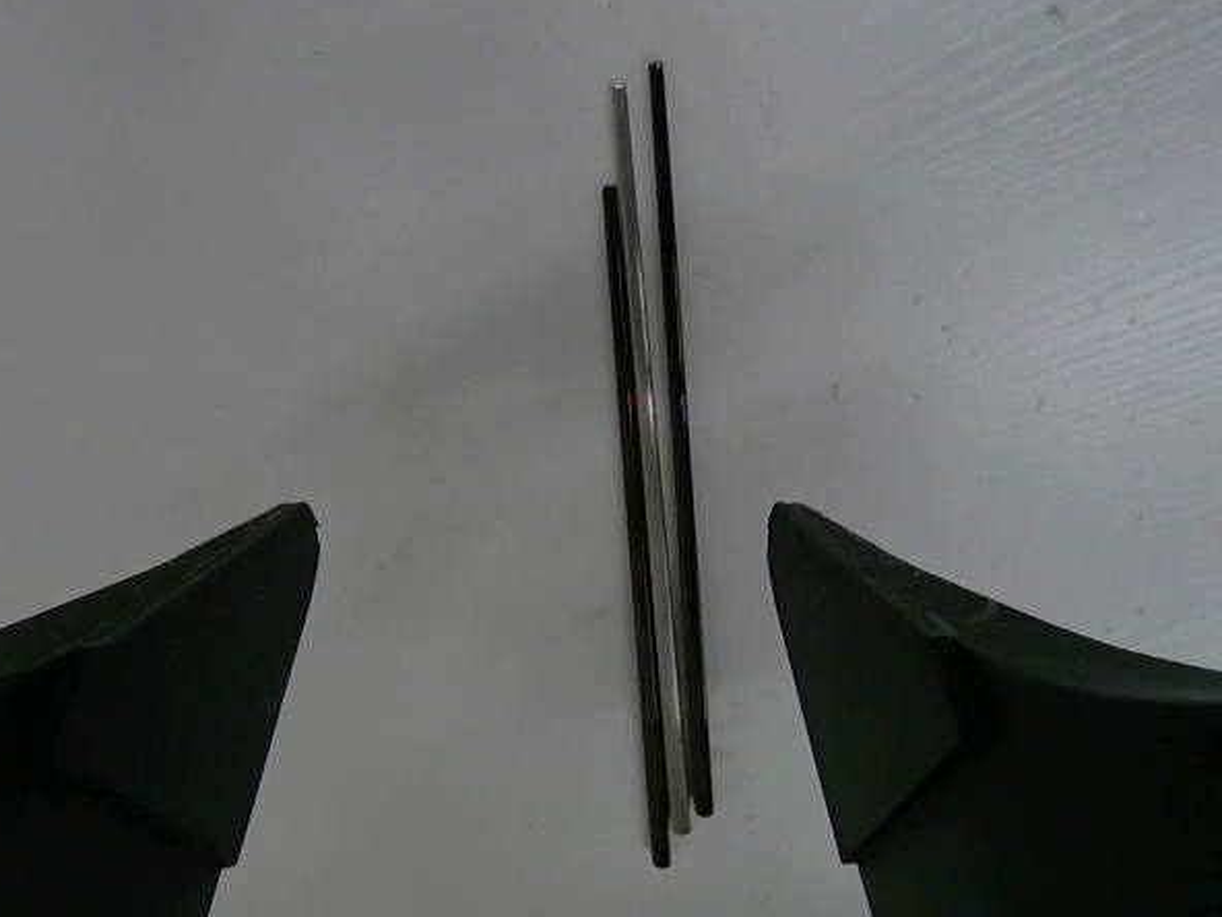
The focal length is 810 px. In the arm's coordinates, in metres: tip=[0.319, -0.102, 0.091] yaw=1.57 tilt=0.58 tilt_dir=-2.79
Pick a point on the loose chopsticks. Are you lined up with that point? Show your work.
Loose chopsticks: at (649, 463)
Spot straight below the gripper: (610, 395)
Offset right in the image ≈ 0.011 m
Offset up in the image ≈ -0.019 m
Image right, in the arm's axes = (cos(yaw), sin(yaw)) = (cos(1.57), sin(1.57)) = (0.001, 1.000)
Image up, in the arm's axes = (-sin(yaw), cos(yaw)) = (-1.000, 0.001)
Move = offset right × image right + offset up × image up = 0.011 × (0.001, 1.000) + (-0.019) × (-1.000, 0.001) = (0.019, 0.011) m
Goal = tip + move = (0.319, -0.102) + (0.019, 0.011) = (0.338, -0.091) m
Length of the move = √(0.019² + 0.011²) = 0.022 m
Lined up (within 0.02 m)? 0.022 ≥ 0.02, so no
